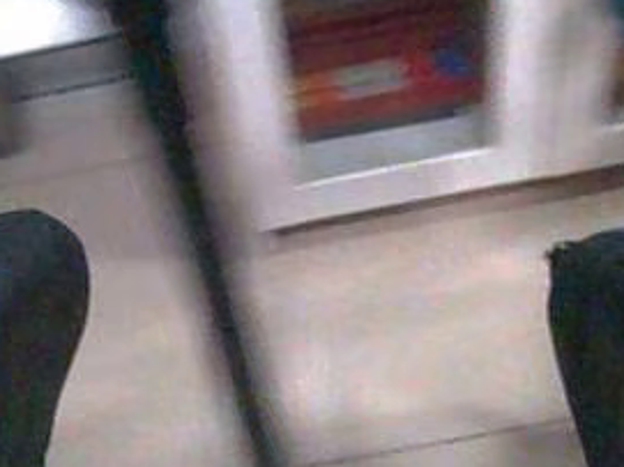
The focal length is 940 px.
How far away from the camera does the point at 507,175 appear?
1.163 metres

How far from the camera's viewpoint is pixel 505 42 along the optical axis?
1.010 metres

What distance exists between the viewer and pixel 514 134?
1.112 m

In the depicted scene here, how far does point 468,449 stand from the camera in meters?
0.972

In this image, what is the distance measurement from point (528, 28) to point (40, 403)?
3.216 ft

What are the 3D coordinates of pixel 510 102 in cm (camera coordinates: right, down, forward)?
(22.2, -14.9, 107.4)

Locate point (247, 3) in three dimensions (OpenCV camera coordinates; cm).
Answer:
(-6.3, -22.7, 91.5)

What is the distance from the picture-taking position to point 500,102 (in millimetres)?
1075

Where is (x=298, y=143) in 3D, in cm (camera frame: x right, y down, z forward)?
(-1.6, -10.4, 108.4)

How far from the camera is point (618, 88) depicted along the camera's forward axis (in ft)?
3.623

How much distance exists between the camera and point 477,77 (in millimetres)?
1078

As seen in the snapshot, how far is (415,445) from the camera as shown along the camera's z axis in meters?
0.980

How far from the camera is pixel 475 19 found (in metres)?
1.016
